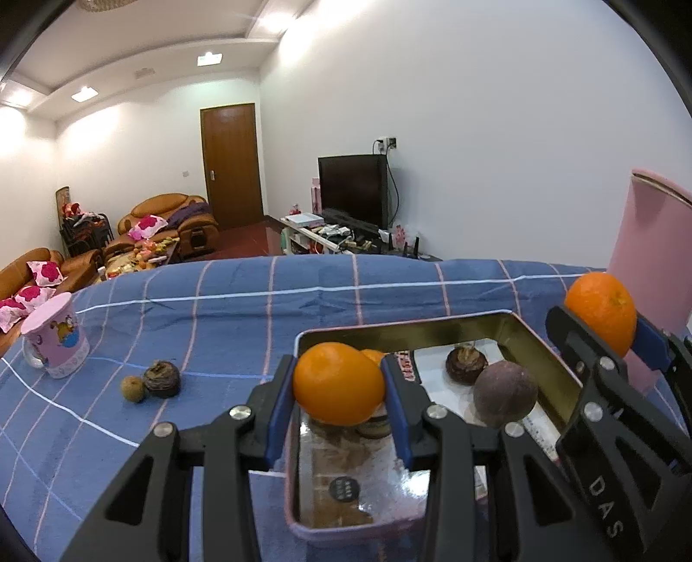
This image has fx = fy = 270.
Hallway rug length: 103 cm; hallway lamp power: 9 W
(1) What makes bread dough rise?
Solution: Yeast
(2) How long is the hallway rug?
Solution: 103 cm
(3) I'm trying to tell which is farther from the camera, the point at (270, 252) or the small brown fruit at (132, 387). Use a full sentence.
Solution: Ranking the point at (270, 252) and the small brown fruit at (132, 387) by depth, the farther comes out as the point at (270, 252).
(4) Looking at this photo, would you say the open metal tin at (539, 345) is nearer to the camera than the point at (201, 91)? Yes or no?
Solution: Yes.
(5) I'd like the distance from the camera to the blue checked cloth at (216, 311). Use a full sentence.
Solution: The range from the camera to the blue checked cloth at (216, 311) is 10.4 inches.
(6) From where this photo was taken, how far away is the round purple fruit at (505, 394)? Use a full sentence.
Solution: The estimated depth of the round purple fruit at (505, 394) from the camera is 5.5 inches.
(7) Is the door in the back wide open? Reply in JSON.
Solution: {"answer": "no"}
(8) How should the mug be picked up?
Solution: Grip it gently by the handle or around its body and keep it steady so it doesn't tip.
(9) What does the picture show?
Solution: A black and blue gripper is over a table with a blue plaid cloth, fruit and an open tin, in a living room with sofas and a TV.
